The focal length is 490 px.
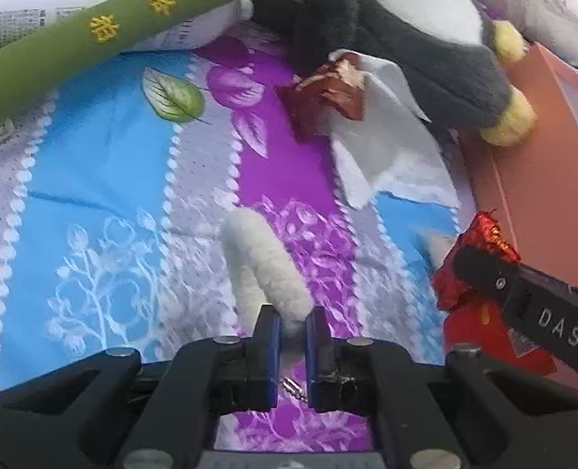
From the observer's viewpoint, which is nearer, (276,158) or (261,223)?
(261,223)

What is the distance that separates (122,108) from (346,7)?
0.575ft

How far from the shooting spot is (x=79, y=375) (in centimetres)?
8.3

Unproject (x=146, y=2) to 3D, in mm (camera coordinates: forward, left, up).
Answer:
(244, 80, 129)

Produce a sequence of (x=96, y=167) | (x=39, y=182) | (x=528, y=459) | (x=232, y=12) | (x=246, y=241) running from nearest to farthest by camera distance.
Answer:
(x=528, y=459) → (x=246, y=241) → (x=39, y=182) → (x=96, y=167) → (x=232, y=12)

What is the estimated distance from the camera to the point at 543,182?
1.136ft

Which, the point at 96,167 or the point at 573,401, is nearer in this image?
the point at 573,401

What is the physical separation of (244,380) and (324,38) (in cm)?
30.2

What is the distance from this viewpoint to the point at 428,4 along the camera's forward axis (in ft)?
1.102

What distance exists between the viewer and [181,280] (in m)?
0.247

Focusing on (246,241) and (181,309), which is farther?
(181,309)

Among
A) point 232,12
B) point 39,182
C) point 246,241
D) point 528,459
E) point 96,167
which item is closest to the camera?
point 528,459

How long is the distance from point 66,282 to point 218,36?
20.9 cm

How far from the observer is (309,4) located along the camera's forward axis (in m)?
0.327

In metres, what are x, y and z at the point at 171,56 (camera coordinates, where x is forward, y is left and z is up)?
(0.312, 0.081, 0.121)

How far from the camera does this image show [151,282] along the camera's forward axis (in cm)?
23.9

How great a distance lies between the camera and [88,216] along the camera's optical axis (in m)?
0.237

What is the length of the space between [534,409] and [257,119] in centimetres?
27.7

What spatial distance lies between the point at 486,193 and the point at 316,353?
34.4 centimetres

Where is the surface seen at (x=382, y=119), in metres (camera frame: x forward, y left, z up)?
(0.347, -0.069, 0.084)

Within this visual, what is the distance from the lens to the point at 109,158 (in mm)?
258

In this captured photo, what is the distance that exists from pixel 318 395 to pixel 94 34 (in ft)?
0.732

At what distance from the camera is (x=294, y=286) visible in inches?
5.94
